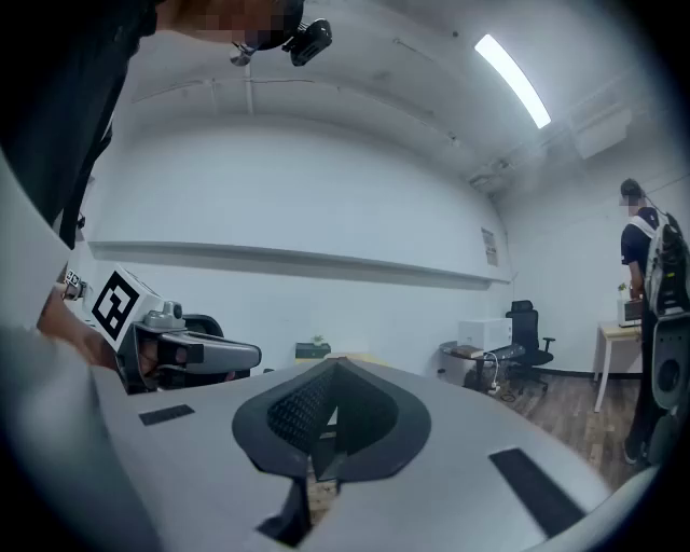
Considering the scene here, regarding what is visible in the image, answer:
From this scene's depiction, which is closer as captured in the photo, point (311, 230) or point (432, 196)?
point (311, 230)

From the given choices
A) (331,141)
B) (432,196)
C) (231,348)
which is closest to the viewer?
(231,348)

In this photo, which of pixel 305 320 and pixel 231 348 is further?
pixel 305 320

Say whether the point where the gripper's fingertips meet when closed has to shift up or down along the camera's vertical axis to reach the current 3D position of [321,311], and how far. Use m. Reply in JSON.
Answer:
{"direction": "down", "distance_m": 0.210}

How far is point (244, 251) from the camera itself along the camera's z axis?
3.622ft

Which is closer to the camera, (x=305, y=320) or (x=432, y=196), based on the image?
(x=305, y=320)

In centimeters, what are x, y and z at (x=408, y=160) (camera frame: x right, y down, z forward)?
(76.7, -141.8, 166.2)

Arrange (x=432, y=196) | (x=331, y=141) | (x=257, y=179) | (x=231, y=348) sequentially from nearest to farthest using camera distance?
(x=231, y=348), (x=257, y=179), (x=331, y=141), (x=432, y=196)

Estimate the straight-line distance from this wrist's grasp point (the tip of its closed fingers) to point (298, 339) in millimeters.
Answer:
1169

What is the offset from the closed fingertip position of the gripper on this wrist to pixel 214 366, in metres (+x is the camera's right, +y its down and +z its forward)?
(-0.124, 0.036, 0.019)

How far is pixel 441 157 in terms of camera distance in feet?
5.813

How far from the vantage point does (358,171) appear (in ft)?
4.573

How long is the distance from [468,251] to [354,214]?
57.12 inches

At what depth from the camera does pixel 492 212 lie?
208.3 cm

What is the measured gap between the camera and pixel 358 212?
1304mm

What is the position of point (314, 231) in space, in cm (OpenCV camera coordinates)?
(-22.4, -33.5, 116.4)

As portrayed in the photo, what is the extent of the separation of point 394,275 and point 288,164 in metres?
1.370

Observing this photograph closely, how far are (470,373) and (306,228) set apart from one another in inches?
94.21

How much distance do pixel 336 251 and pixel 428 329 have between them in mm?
1178

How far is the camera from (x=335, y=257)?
1.231 metres

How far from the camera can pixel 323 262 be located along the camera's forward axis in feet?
4.280

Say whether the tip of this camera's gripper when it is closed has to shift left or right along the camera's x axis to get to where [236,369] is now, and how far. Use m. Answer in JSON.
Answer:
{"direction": "left", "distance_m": 0.107}

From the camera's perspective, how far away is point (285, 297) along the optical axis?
3.845 ft

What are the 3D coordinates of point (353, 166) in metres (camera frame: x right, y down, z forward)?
(0.080, -1.058, 1.390)

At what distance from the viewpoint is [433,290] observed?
5.193 feet

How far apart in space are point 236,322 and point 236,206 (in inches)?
33.60

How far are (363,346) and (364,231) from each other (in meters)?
0.944
